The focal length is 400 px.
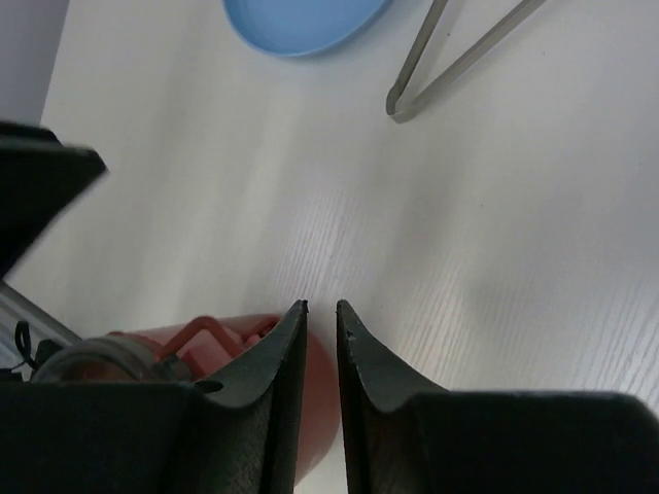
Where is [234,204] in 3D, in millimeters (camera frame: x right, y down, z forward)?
(-95, -46, 404)

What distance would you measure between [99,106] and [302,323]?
519 millimetres

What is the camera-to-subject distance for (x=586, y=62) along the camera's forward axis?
0.276 metres

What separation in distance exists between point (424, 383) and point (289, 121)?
341 millimetres

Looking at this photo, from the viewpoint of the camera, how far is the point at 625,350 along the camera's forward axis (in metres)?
0.259

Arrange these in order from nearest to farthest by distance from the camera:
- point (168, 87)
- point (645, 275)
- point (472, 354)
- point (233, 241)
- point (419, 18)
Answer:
1. point (645, 275)
2. point (472, 354)
3. point (419, 18)
4. point (233, 241)
5. point (168, 87)

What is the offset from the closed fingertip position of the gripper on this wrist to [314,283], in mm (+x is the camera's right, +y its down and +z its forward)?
(-10, 9, 212)

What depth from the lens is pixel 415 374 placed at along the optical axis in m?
0.082

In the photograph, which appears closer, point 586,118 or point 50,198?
point 50,198

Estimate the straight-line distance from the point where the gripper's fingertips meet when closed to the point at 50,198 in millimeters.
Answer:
111

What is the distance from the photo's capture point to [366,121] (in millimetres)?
346

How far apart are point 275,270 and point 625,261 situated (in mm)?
272

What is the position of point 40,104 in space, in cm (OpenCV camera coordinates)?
(-41.5, -21.0, 57.3)

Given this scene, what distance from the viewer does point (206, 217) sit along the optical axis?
420 millimetres

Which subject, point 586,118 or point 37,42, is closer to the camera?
point 586,118

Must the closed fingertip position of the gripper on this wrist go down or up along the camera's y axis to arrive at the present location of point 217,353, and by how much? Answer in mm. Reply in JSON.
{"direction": "down", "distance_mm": 33}

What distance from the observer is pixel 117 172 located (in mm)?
485

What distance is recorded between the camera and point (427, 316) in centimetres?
31.6

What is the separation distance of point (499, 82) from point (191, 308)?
0.353 meters

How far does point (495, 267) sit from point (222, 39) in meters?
0.355

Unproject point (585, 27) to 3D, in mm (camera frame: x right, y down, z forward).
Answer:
(178, -155, 277)

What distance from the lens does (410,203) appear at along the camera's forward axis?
1.070 feet

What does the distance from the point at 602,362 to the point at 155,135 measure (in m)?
0.473

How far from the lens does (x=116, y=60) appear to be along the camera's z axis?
0.496 meters

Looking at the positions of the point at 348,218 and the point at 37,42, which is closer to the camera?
the point at 348,218

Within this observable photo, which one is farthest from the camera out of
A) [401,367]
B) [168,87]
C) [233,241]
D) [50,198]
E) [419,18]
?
[168,87]

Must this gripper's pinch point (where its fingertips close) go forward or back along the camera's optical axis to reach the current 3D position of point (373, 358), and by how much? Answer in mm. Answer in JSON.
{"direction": "back", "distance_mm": 57}
